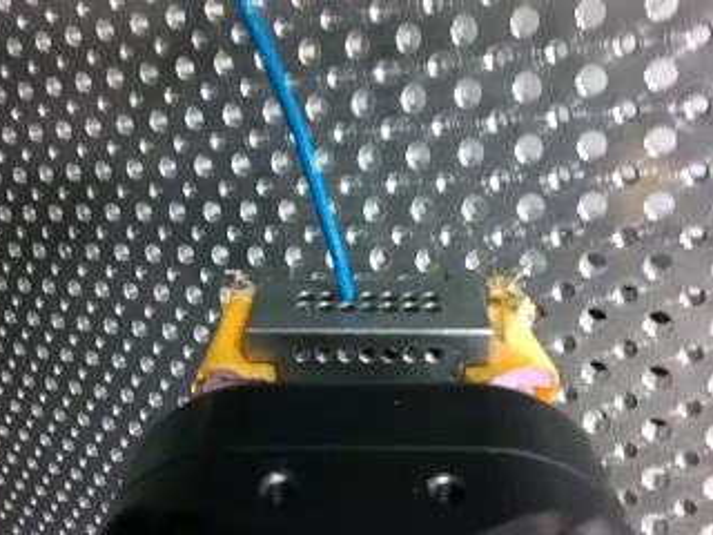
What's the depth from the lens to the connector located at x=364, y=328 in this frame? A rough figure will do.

0.12 metres

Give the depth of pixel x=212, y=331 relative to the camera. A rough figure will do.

0.32 metres

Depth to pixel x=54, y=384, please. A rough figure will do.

0.40 metres

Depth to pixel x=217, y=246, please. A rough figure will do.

0.30 metres

